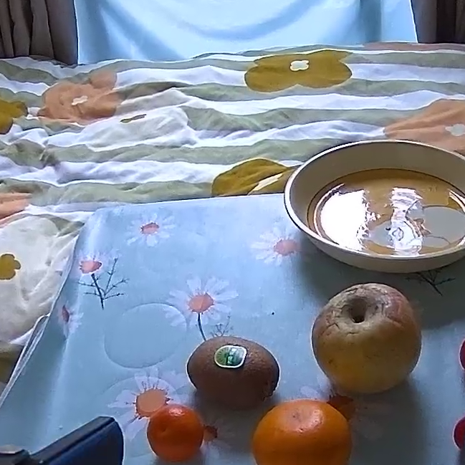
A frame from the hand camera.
### If the wrist camera were aimed at the kiwi located at (231, 370), which way should it pan to aim at the large yellowish apple located at (367, 332), left or right?
right

### If the arm is centered on the large yellowish apple located at (367, 332) and needs to be centered on the kiwi located at (231, 370), does it move right or left in the camera view?
left

